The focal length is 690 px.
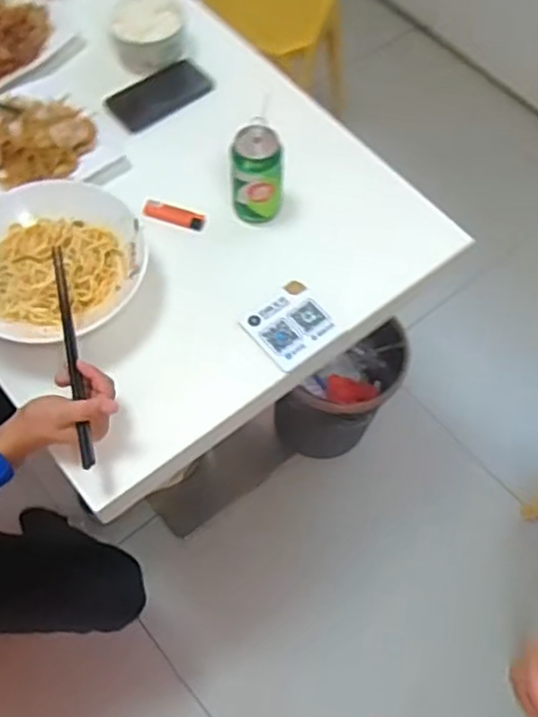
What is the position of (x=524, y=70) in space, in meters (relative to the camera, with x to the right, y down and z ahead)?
(0.765, -0.855, 2.178)

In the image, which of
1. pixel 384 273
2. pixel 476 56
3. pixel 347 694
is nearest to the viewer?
pixel 384 273

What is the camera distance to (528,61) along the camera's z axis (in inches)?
85.21

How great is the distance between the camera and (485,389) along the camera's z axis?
232.8 centimetres

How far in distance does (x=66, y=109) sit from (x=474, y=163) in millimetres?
1655

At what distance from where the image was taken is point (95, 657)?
133.9 centimetres

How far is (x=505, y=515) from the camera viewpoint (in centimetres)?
135.2

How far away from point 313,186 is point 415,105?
1656 mm

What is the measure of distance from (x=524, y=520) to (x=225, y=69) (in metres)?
0.994

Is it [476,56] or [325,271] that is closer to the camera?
[325,271]

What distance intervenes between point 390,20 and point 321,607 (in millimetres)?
1957

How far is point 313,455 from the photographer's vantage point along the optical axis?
1441 mm

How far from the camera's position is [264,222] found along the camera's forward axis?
0.956 m

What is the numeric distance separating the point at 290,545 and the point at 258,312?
2.267 feet

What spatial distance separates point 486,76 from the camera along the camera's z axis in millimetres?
2273

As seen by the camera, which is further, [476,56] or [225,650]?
[476,56]

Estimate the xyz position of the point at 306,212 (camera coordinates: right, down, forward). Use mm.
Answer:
(50, -193, 956)

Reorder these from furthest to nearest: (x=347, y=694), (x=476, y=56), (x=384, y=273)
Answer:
(x=476, y=56) → (x=347, y=694) → (x=384, y=273)

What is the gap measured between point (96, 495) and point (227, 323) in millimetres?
266

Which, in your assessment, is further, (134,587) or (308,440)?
(308,440)

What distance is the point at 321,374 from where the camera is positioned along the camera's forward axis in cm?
143.4

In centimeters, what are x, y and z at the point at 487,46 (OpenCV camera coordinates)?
(66.8, -94.7, 223.3)

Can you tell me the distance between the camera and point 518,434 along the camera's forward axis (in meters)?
2.256
